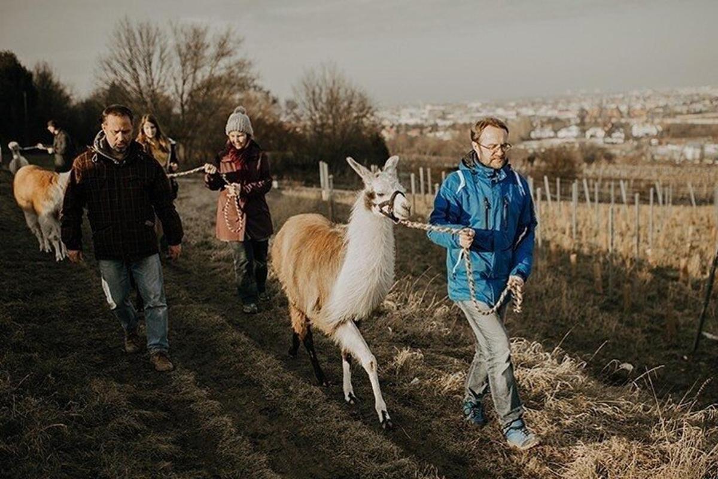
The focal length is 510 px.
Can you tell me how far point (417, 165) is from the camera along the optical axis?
35.2 m

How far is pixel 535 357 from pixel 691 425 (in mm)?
1310

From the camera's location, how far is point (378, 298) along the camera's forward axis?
373 cm

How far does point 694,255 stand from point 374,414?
1152 cm

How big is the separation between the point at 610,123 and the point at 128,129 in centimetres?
7036

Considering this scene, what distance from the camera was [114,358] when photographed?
4449 mm

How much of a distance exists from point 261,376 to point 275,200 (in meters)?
12.0

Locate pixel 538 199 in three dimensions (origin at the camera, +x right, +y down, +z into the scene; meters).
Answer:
(4.56, -1.03, 13.09)

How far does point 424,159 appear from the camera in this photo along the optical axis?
3762cm

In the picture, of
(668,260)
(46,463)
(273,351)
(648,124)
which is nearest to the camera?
(46,463)

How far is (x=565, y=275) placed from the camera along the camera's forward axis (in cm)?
1156

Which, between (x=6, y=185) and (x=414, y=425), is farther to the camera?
(x=6, y=185)

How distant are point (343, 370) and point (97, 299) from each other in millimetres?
3423

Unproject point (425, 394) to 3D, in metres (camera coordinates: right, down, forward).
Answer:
(0.52, 1.22, 4.04)

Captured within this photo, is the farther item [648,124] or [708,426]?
[648,124]

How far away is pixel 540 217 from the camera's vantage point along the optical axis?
44.9 feet

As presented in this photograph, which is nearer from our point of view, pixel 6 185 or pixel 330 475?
pixel 330 475

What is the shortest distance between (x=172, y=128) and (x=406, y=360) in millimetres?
23750

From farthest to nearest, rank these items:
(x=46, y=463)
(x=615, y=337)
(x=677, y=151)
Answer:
(x=677, y=151), (x=615, y=337), (x=46, y=463)

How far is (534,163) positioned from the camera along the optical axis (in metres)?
31.7

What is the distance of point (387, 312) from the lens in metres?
5.81

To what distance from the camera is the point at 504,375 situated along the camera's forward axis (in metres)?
3.15

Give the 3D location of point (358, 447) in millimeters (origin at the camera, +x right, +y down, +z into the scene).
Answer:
(-6, 1339, 3312)
